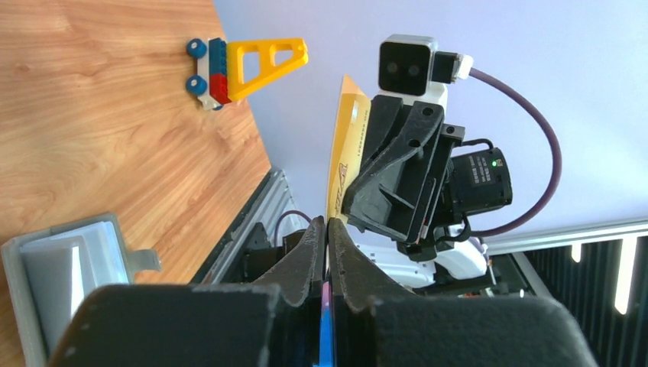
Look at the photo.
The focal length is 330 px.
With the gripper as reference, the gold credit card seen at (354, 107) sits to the right.
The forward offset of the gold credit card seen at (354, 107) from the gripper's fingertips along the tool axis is 0.04 m.
